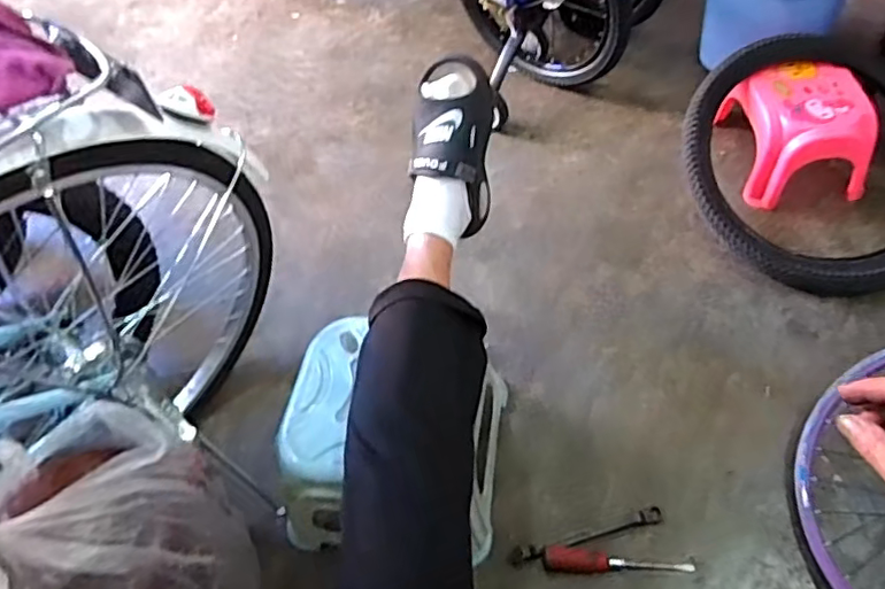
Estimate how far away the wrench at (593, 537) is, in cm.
88.2
